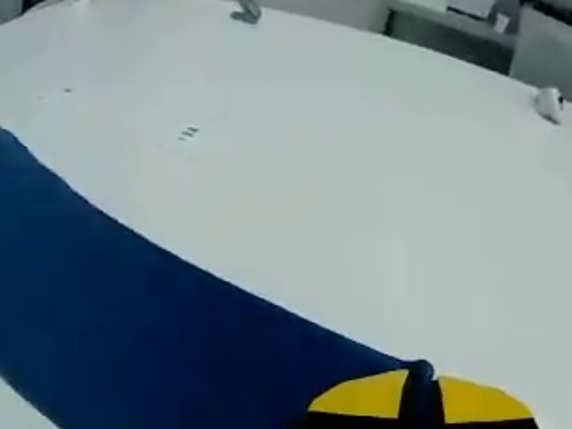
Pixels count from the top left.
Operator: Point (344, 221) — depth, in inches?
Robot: 12.0
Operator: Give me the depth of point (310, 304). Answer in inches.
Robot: 9.6
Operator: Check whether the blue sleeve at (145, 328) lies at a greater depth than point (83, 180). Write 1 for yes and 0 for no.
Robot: 0
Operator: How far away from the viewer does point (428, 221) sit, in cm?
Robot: 31.6
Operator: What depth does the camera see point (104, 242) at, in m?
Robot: 0.241
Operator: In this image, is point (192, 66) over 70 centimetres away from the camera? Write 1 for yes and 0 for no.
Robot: 0
